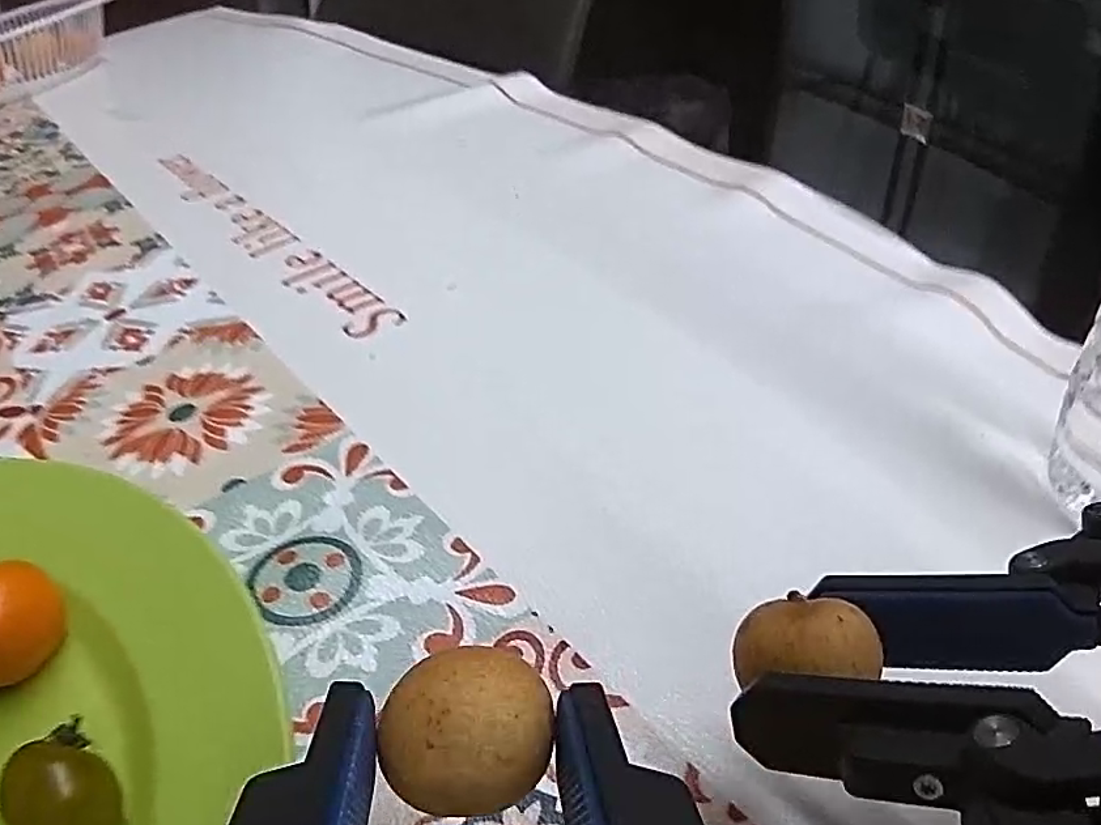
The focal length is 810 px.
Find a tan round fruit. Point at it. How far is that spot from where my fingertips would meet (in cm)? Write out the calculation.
Where the fingertips would meet: pixel (462, 711), depth ~ 13.1 cm
Tan round fruit: pixel (470, 719), depth ~ 11.6 cm
Ahead = object depth - fingertip depth = 11.6 - 13.1 = -1.5 cm
Right of the fingertips ~ 0.1 cm
Down from the fingertips ~ -0.2 cm
Distance = sqrt(ahead**2 + right**2 + down**2) = sqrt((-1.5)**2 + 0.1**2 + (-0.2)**2) = 1.5 cm
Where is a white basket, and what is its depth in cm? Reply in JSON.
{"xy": [33, 46], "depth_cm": 62.9}
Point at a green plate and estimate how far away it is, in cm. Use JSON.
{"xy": [164, 666], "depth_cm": 17.6}
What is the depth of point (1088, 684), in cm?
17.5
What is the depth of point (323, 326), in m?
0.301
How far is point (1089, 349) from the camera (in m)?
0.206
